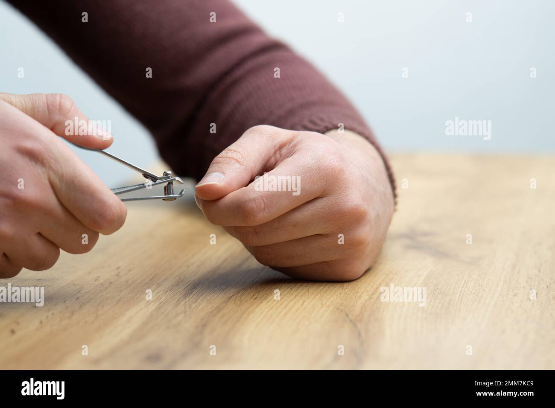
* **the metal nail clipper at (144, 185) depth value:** 18.5 inches.
